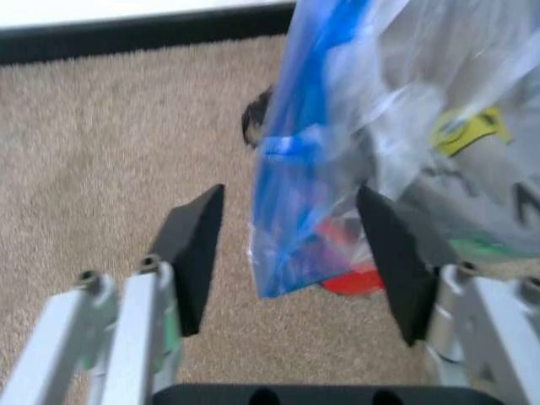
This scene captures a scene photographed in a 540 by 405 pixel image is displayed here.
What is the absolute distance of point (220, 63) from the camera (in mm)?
498

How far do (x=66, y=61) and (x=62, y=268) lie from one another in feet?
0.905

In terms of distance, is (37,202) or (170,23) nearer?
(37,202)

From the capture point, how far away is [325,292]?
0.392 meters

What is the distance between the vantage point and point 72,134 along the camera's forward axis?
1.397 ft

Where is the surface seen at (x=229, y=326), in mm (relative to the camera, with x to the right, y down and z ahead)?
(-53, 123, 365)

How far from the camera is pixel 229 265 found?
1.280 feet

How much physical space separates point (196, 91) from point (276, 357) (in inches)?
13.70

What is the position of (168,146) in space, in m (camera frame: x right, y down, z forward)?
(-0.162, -0.069, 0.438)

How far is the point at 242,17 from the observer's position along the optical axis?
48.6cm

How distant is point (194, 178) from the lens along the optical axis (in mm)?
427

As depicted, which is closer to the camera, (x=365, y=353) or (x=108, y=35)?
(x=365, y=353)

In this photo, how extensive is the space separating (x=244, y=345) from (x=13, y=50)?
50.2cm

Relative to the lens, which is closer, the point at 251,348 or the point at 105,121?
the point at 251,348

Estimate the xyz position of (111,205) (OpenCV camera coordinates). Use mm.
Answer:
(-232, 2, 399)

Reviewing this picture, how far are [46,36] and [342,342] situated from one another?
573 mm

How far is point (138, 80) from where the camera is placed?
468 millimetres

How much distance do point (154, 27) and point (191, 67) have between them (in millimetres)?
75

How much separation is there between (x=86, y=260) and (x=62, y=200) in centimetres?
8.3

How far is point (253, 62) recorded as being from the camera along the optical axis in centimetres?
50.8

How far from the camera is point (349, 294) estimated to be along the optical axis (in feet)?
1.268
